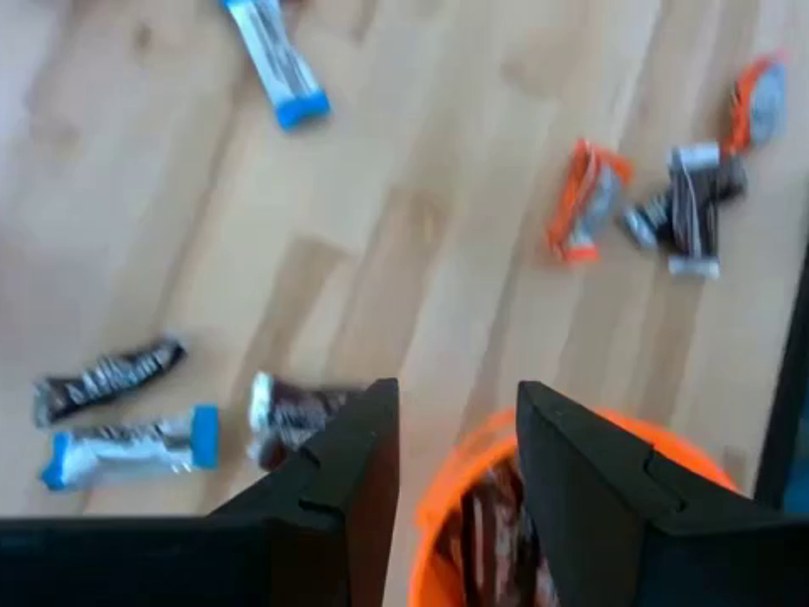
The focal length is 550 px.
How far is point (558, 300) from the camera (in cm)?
33.7
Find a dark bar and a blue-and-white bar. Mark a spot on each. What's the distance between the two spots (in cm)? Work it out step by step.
Dark bar: pixel (108, 380), depth ≈ 28.9 cm
Blue-and-white bar: pixel (135, 445), depth ≈ 28.2 cm
Difference in the image plane ≈ 3.8 cm
Depth difference = 28.9 - 28.2 = 0.7 cm
Straight-line distance = sqrt(difference in the image plane^2 + depth difference^2) = sqrt(3.8^2 + 0.7^2) = 3.9 cm
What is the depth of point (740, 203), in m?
0.357
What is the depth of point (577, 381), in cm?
33.2
